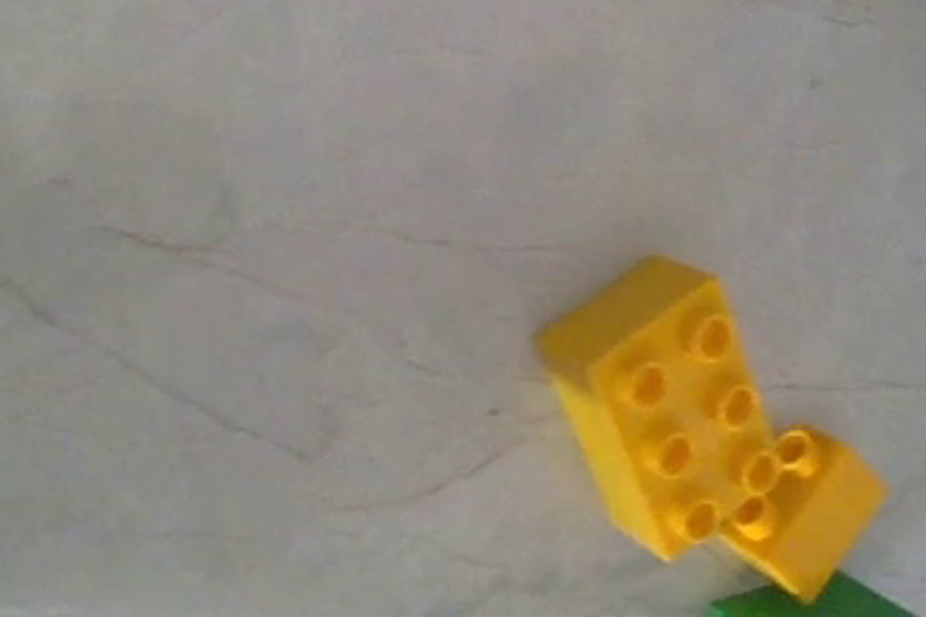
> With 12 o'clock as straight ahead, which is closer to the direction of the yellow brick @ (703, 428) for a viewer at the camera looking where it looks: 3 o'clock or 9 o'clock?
3 o'clock
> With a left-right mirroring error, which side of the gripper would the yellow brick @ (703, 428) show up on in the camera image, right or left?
Left
